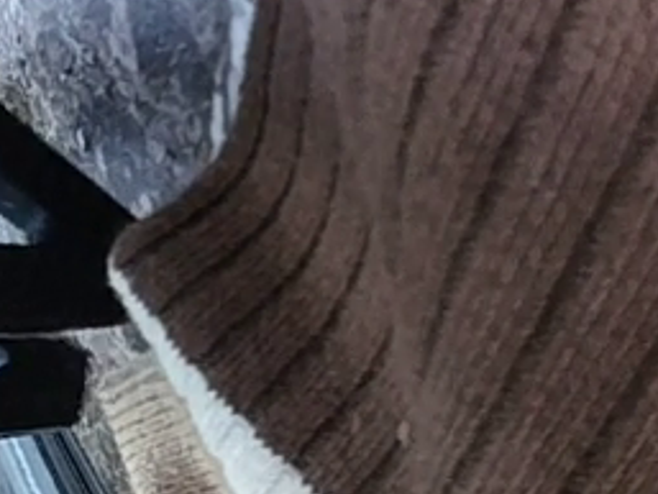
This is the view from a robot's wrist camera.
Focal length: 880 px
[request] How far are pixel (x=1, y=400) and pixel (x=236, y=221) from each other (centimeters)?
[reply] About 6.9 cm.
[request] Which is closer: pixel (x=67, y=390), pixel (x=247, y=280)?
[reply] Pixel (x=247, y=280), I think.
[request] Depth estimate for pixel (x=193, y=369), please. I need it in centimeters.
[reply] Pixel (x=193, y=369) sits about 8.4 cm away.
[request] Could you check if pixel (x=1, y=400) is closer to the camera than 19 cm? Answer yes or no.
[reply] yes
